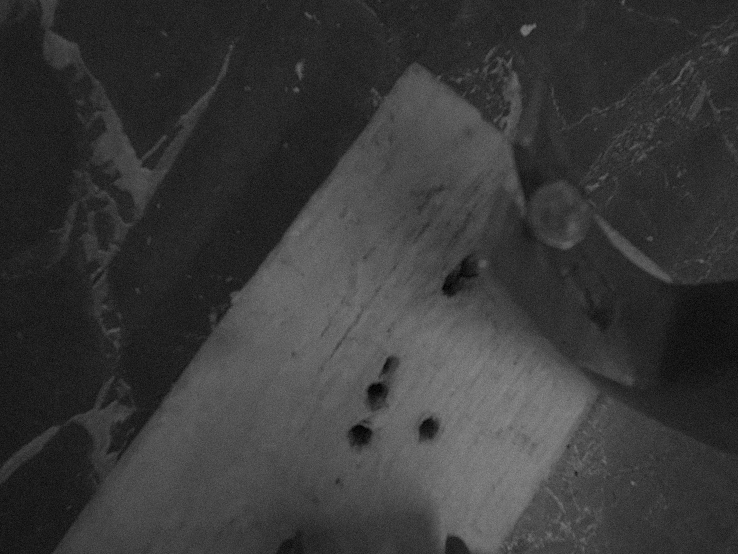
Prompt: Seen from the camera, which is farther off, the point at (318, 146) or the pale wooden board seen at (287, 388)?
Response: The point at (318, 146).

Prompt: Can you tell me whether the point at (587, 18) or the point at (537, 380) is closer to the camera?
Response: The point at (537, 380).

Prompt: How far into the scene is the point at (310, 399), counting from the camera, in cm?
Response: 10.1 centimetres.

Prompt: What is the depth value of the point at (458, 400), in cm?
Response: 10.2 centimetres.

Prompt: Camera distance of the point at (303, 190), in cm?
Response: 14.3 centimetres.

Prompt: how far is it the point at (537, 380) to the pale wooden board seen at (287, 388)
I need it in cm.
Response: 5.8 centimetres.

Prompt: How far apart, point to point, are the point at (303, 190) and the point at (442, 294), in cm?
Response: 6.1 centimetres.

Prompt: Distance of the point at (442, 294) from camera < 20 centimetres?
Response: Yes.

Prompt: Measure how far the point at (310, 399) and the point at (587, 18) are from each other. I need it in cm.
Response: 14.7 centimetres.

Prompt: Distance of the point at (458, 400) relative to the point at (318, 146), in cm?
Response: 8.6 centimetres.

